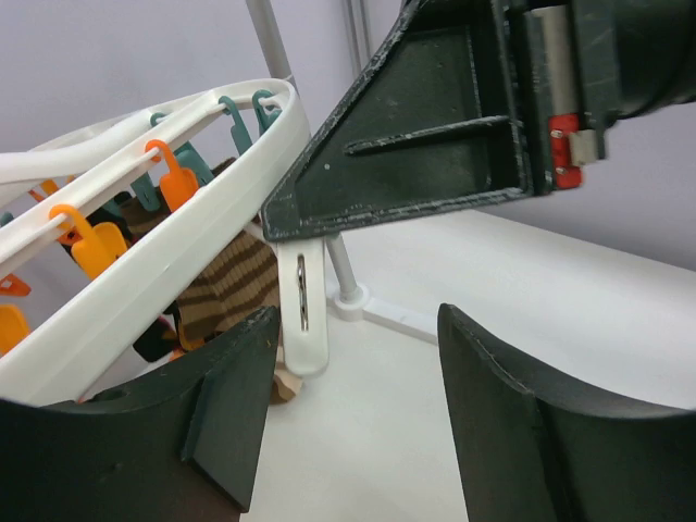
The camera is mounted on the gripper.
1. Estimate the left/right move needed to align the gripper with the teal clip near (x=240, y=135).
Left 0.074 m
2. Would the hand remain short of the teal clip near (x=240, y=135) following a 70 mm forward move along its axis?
Yep
